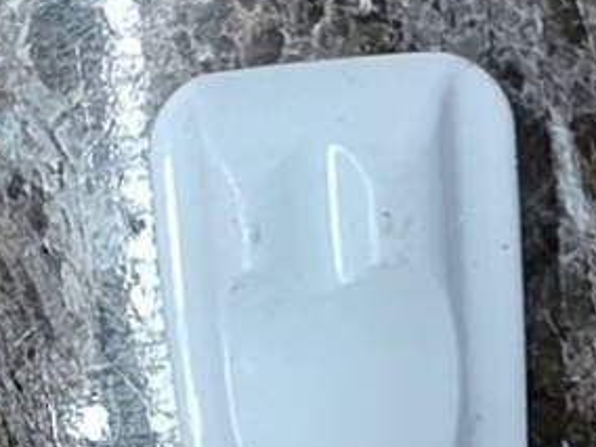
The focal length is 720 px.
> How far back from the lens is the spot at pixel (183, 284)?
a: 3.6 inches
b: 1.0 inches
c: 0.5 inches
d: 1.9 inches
a: 3.6 inches
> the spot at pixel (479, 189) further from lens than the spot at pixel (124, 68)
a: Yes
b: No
b: No
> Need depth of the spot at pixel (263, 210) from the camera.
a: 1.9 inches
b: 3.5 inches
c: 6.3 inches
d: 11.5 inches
b: 3.5 inches
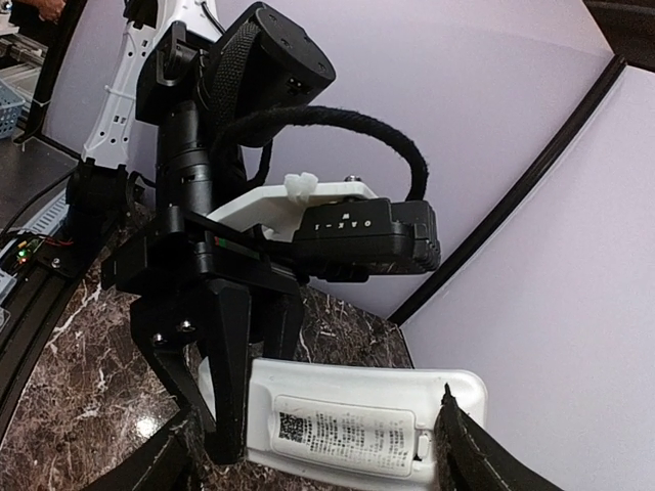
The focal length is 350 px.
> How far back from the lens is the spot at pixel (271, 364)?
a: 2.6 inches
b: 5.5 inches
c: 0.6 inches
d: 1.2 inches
b: 5.5 inches
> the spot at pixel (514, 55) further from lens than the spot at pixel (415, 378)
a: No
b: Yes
b: Yes
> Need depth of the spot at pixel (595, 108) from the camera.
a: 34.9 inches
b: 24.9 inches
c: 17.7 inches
b: 24.9 inches
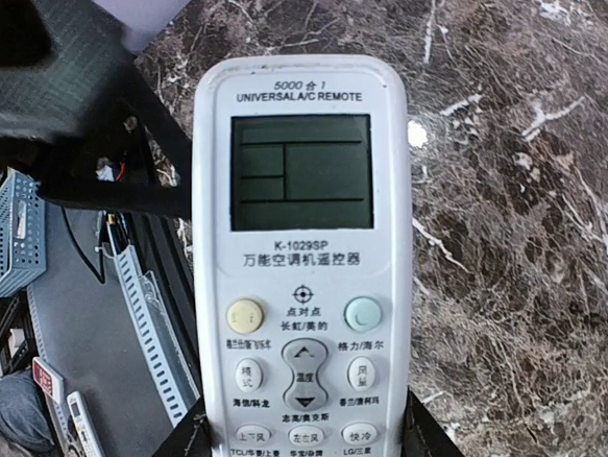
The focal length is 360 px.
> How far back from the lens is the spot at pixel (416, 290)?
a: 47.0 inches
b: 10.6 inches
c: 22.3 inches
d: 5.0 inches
b: 10.6 inches
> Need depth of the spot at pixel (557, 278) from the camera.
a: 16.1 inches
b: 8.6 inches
b: 8.6 inches
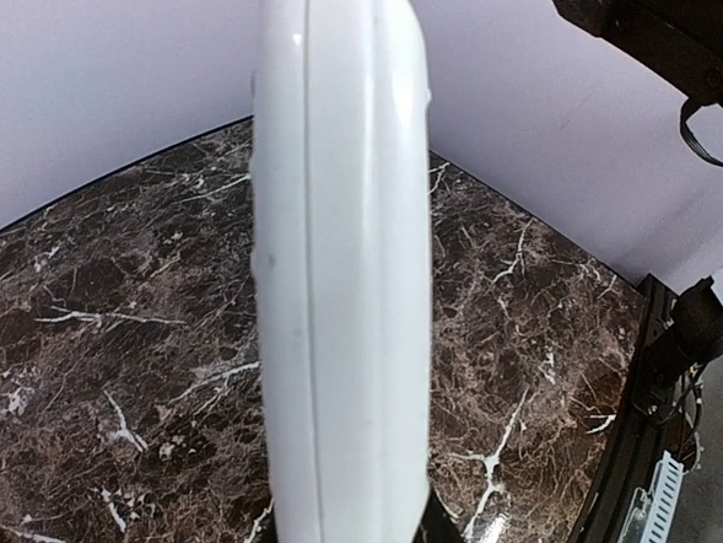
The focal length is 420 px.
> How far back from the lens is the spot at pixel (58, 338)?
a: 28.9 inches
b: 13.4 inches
b: 13.4 inches
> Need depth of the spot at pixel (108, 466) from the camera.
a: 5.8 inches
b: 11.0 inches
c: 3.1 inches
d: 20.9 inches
b: 11.0 inches
